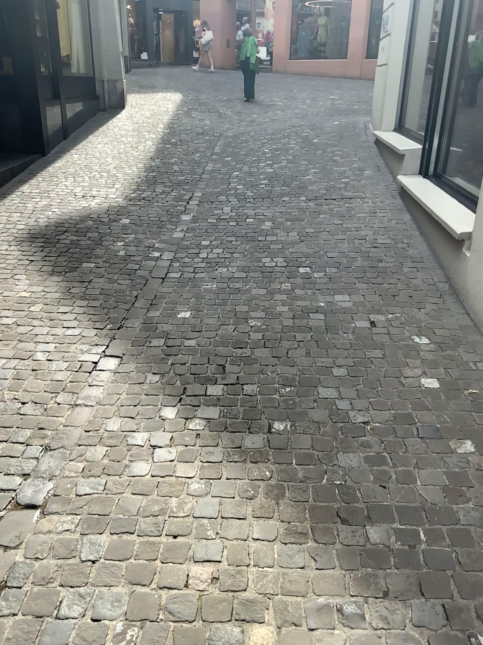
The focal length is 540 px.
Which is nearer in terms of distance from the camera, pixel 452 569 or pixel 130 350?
pixel 452 569

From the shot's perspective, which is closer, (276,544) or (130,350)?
(276,544)

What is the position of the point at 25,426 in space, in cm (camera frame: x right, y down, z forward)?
(-100, 51, 247)

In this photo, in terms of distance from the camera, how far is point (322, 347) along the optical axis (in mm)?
3143

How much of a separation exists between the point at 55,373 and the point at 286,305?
1.58 metres

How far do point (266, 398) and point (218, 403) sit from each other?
24cm

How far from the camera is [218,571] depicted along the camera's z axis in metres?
1.75

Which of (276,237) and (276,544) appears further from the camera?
(276,237)

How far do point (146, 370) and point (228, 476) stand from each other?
0.98m

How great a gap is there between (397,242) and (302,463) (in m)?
2.97

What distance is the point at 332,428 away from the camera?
2.44 m

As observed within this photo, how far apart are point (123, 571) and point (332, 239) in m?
3.56

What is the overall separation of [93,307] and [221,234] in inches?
65.6

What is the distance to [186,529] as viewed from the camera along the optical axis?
6.25 feet

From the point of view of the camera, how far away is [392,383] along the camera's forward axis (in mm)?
2783

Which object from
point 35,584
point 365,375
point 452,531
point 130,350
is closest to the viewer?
point 35,584

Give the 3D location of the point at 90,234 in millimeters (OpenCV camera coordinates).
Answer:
(-1387, -749, 4953)

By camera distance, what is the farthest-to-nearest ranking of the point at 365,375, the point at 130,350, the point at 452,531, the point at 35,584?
the point at 130,350
the point at 365,375
the point at 452,531
the point at 35,584

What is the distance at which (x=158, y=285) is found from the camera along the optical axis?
13.1 ft

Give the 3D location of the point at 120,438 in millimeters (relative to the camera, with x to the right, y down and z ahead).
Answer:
(-536, 549, 2395)

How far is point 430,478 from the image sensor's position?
2.12 m

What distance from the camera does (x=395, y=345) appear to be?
315 cm

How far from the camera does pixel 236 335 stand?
3303 millimetres
